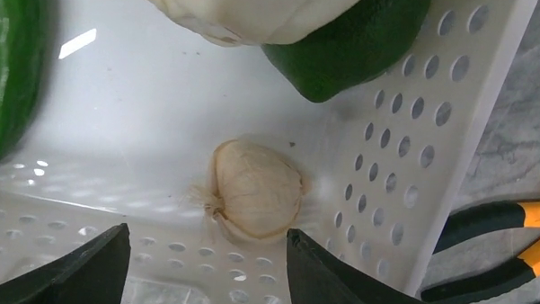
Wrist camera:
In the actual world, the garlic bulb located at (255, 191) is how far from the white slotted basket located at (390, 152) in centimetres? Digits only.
6.7
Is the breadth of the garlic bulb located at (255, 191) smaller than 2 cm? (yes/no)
no
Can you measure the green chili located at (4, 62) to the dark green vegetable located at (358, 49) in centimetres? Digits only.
14.1
